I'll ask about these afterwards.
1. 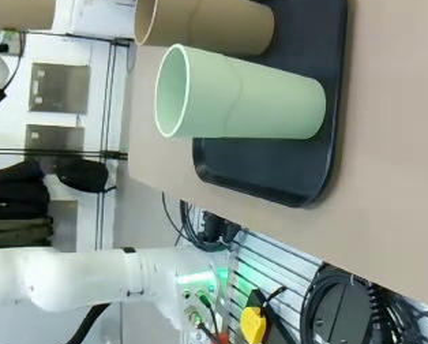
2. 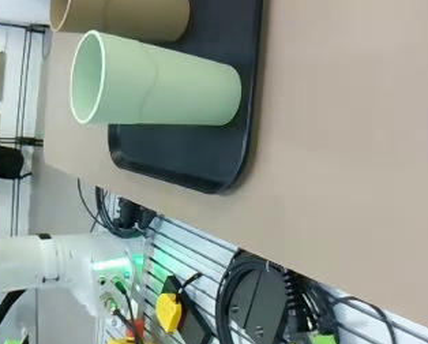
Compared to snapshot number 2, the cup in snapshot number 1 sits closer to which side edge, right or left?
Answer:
right
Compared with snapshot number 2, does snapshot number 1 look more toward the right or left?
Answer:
left
